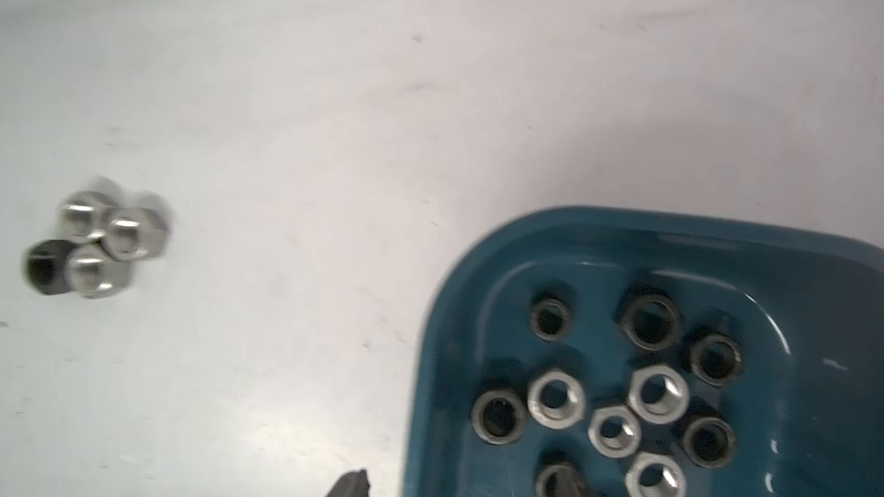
Should someone behind the camera, looking the same way, grab the black nut at column 47, row 254 with their right or left hand if they want to reach across their body? right
If the image were wrongly displayed as its mirror image, which way would one look from the silver nut at column 661, row 407 to find the black nut at column 47, row 254, left or right? right
If the gripper ignored the item closer to the image's top edge, which of the black nut at column 47, row 254 or the silver nut at column 661, row 407 would it pick? the silver nut
